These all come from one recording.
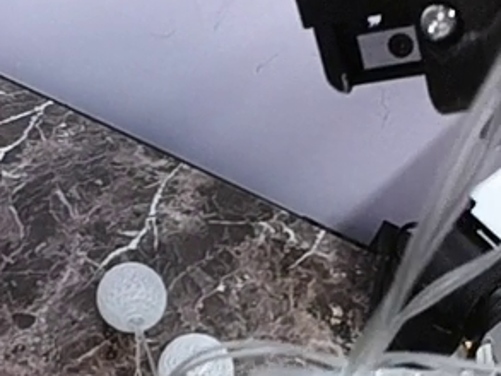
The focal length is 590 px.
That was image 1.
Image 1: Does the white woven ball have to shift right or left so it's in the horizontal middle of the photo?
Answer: right
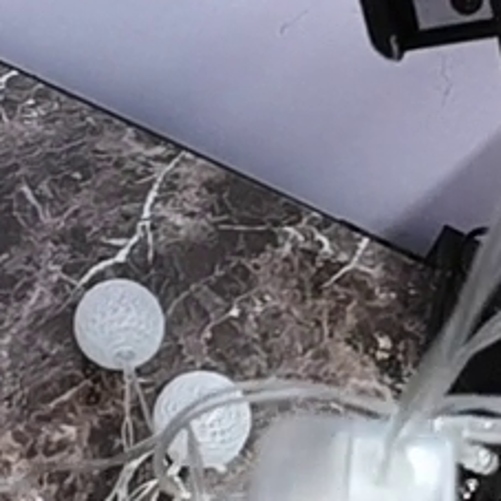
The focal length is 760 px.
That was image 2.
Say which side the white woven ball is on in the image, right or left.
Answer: left
